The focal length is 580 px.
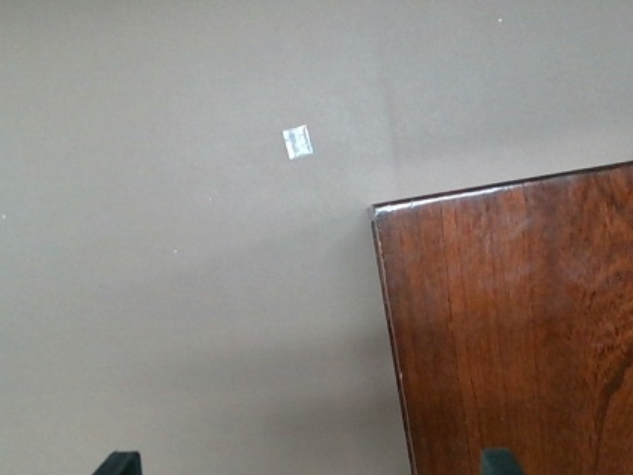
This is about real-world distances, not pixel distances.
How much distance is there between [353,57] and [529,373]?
35.2cm

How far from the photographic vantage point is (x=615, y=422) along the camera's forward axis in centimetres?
36.6

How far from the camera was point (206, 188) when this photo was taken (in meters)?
0.590

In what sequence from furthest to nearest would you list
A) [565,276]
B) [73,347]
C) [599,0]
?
[73,347], [599,0], [565,276]

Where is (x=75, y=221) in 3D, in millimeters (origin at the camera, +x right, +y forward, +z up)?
(-248, 600, 16)

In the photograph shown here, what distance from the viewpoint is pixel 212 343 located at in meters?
0.595

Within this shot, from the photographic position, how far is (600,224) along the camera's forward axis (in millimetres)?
362

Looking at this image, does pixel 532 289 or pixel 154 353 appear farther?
pixel 154 353

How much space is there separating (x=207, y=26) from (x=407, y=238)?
34.3cm

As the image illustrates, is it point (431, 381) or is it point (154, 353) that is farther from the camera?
point (154, 353)

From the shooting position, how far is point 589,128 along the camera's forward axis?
564mm

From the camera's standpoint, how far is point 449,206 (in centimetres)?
36.8

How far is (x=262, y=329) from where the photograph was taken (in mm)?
591

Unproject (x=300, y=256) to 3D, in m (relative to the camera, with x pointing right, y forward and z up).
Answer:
(-0.016, 0.586, -0.020)

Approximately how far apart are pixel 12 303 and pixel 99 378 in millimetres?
121

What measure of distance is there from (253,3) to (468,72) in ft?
0.728

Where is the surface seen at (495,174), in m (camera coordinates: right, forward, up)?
(0.177, 0.571, 0.062)

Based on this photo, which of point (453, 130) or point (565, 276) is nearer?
point (565, 276)

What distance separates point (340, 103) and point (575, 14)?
24.3cm

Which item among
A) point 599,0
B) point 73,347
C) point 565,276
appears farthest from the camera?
point 73,347

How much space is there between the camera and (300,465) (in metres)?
0.594

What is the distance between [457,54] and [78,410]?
0.535 meters

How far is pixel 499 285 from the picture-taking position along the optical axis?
14.46 inches
